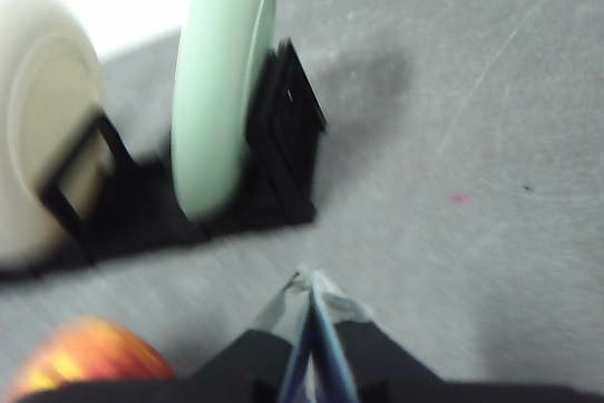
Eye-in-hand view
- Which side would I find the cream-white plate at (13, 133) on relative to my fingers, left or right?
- That's left.
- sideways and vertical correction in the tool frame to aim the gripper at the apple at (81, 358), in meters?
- Move 0.103 meters left and 0.081 meters down.
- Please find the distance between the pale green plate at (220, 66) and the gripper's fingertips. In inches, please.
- About 5.6 inches.
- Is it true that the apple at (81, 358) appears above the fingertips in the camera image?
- No.
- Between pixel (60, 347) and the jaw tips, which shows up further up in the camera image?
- The jaw tips are further up in the camera image.
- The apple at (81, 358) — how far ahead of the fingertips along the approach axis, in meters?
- About 0.067 meters.
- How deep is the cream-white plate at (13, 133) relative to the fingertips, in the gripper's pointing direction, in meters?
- 0.189 meters from the fingertips.
